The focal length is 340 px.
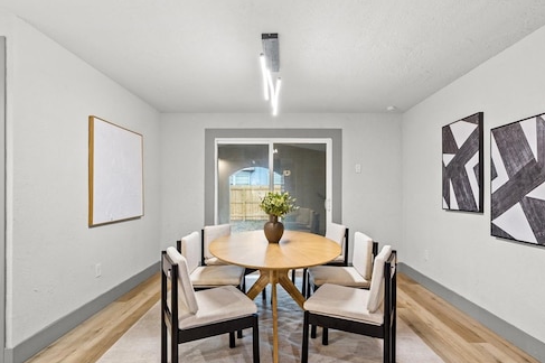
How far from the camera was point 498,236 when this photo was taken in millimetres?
2825

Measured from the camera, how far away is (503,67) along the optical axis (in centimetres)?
284

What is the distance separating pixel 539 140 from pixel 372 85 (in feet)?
5.81

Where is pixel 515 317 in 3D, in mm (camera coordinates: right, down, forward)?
(1923, 1080, 2630)

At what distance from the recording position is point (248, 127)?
516 cm

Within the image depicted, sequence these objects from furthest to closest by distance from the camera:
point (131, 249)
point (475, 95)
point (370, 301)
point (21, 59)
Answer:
1. point (131, 249)
2. point (475, 95)
3. point (21, 59)
4. point (370, 301)

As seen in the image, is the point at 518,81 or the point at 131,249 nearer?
the point at 518,81

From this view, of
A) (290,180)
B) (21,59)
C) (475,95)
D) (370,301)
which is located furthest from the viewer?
(290,180)

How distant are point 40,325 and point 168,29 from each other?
2.42 metres

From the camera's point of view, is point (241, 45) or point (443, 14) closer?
point (443, 14)

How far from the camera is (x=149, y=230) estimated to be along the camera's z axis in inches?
183

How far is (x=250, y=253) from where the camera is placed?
101 inches

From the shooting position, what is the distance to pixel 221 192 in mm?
5205

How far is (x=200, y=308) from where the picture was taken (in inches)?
82.5

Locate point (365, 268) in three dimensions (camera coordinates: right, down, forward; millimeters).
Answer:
(774, 726, 2783)

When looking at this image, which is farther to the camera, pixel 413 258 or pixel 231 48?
pixel 413 258

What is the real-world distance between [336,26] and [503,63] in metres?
1.53

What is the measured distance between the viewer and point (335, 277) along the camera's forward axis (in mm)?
2800

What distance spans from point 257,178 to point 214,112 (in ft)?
3.93

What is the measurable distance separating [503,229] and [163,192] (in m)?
4.28

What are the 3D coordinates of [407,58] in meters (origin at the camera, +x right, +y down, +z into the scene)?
(1.20, -1.08, 3.01)

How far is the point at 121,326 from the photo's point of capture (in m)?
2.96

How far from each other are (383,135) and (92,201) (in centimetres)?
399
